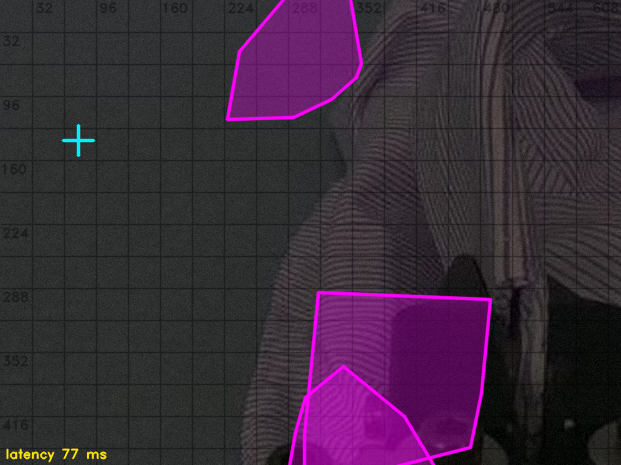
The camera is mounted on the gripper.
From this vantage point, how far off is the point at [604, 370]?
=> about 14.0 cm
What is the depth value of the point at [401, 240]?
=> about 20.3 cm
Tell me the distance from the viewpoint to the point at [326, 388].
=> about 18.3 cm
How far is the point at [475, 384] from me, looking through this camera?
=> about 13.8 cm
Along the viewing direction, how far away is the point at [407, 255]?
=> about 20.1 cm
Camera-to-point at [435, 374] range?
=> about 14.1 cm
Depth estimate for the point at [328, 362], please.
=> about 18.6 cm
